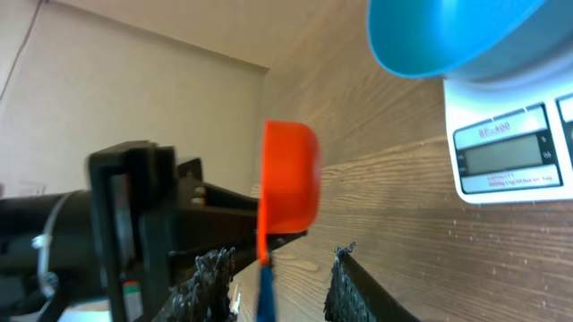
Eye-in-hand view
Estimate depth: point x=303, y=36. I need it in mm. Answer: 683 mm
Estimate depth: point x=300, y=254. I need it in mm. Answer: 526 mm
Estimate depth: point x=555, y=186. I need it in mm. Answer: 184 mm
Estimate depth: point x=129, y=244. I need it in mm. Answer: 124 mm
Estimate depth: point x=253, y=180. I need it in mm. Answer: 844 mm
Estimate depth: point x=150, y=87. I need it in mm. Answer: 788 mm
